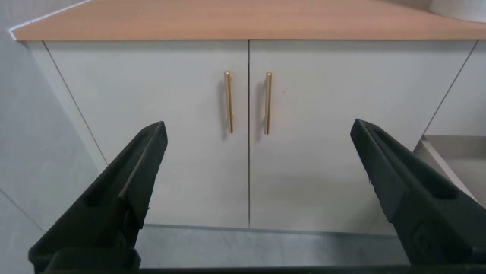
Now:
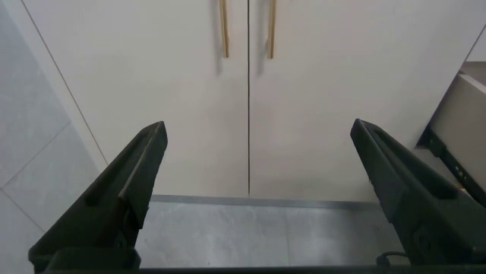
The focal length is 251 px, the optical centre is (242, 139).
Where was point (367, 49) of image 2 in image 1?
[346, 125]
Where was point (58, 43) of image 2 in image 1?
[92, 116]
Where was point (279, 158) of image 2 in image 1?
[274, 198]
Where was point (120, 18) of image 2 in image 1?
[145, 101]
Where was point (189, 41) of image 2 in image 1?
[200, 117]
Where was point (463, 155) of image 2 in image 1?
hidden
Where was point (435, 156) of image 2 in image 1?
hidden
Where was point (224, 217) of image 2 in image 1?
[227, 242]
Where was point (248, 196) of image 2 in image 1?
[248, 227]
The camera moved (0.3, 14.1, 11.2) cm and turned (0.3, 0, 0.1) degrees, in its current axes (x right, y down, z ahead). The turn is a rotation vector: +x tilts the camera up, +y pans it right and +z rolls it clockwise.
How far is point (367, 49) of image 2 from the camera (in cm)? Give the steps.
Match in image 1: (346, 125)
Lens distortion: small
With the camera's turn undone = (346, 125) rotated by (-0.3, 0, -0.1) degrees = (346, 126)
Parallax in y = 126 - 49 = 77 px
Pixels from centre = 126 - 139 = -13 px
Depth = (focal length × move down - pixels from centre × move ahead) / parallax = (251 × 14.1 - (-13) × 11.2) / 77 = (3539.1 - (-145.6)) / 77 = 3684.7 / 77 = 47.9 cm
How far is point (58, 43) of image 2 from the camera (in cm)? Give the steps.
Match in image 1: (92, 116)
Lens distortion: small
With the camera's turn undone = (92, 116) rotated by (-0.3, 0, -0.1) degrees = (92, 118)
Parallax in y = 118 - 43 = 75 px
Pixels from centre = 118 - 139 = -21 px
Depth = (focal length × move down - pixels from centre × move ahead) / parallax = (251 × 14.1 - (-21) × 11.2) / 75 = (3539.1 - (-235.2)) / 75 = 3774.3 / 75 = 50.3 cm
